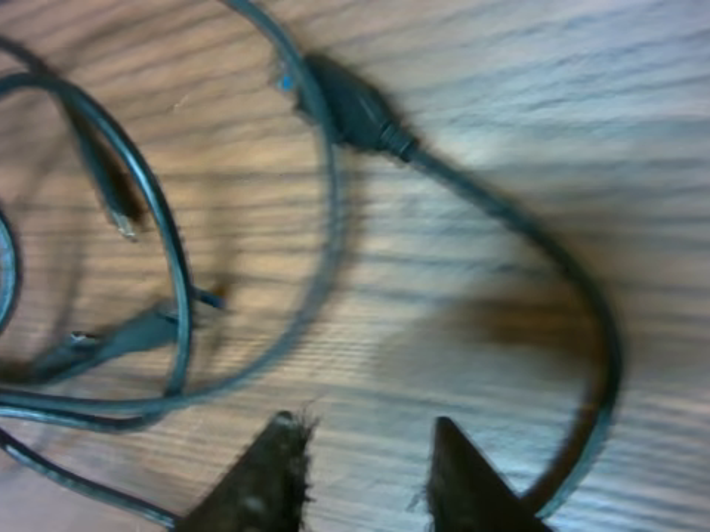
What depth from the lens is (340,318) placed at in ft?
0.44

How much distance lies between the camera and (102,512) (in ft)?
0.59

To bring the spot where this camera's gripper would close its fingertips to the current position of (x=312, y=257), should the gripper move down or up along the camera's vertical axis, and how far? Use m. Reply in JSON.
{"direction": "up", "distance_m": 0.037}

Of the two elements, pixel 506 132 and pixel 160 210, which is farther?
pixel 160 210

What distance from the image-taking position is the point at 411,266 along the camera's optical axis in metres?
0.13

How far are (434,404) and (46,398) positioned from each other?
143mm

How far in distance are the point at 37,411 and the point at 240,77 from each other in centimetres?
14.1

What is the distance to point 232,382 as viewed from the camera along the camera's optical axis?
152mm

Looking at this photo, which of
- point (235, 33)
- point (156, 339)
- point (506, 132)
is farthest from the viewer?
point (156, 339)

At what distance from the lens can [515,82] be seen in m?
0.11

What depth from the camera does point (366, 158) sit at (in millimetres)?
127

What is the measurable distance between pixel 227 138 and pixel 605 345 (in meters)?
0.12

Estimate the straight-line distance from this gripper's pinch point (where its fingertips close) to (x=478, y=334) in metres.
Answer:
0.04

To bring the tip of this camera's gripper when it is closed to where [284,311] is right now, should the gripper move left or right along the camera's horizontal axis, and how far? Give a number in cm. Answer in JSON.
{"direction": "left", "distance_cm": 2.4}

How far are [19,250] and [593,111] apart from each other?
193 mm

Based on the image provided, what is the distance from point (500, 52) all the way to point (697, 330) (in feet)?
0.26

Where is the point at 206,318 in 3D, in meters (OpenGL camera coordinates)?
(-0.046, -0.016, -0.153)

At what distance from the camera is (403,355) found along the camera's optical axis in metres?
0.13

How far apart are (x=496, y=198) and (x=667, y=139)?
39 millimetres

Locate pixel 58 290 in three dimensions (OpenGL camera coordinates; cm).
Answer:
(-10.5, -0.9, -17.5)

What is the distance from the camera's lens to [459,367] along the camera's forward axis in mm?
125

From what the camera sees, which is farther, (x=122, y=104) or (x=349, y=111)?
(x=122, y=104)

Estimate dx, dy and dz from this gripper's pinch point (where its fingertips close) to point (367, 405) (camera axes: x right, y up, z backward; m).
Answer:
(0.000, -0.005, -0.041)

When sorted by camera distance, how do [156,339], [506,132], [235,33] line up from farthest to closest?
[156,339]
[235,33]
[506,132]

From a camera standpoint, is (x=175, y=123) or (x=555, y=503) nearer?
(x=555, y=503)

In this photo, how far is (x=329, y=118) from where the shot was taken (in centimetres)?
12.6

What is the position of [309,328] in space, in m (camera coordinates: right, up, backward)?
(-0.013, -0.018, -0.140)
